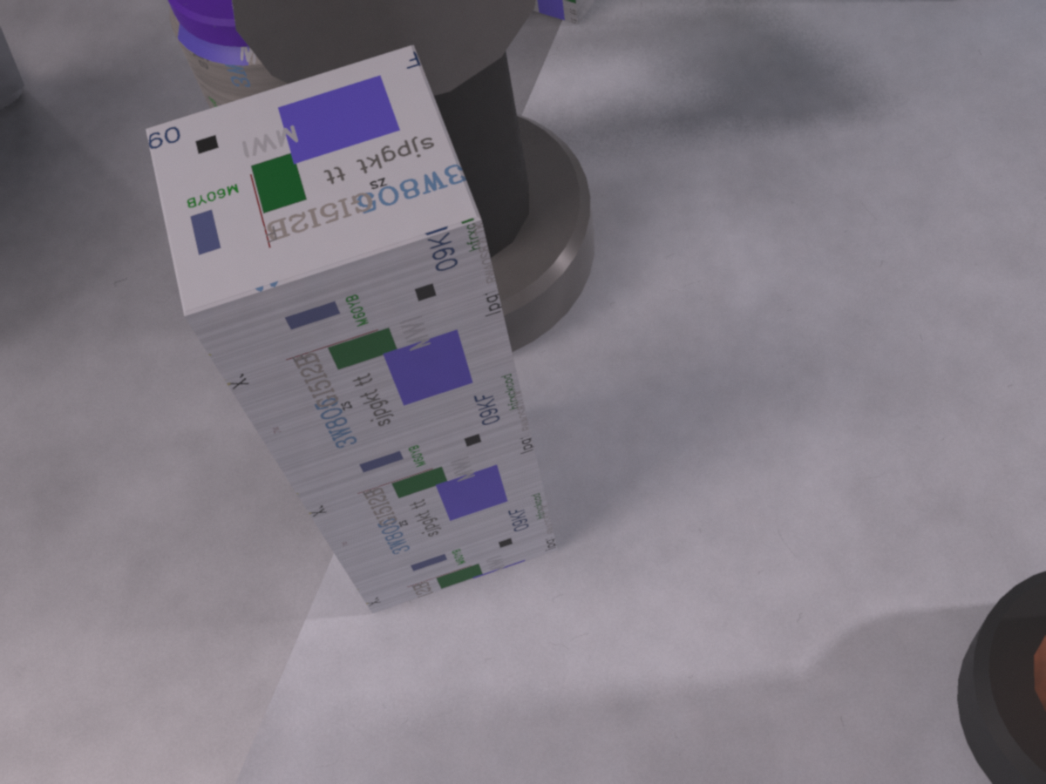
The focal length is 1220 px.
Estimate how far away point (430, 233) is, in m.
0.289
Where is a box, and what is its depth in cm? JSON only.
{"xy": [359, 321], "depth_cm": 30.7}
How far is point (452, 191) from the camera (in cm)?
29.4
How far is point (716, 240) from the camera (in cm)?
52.5
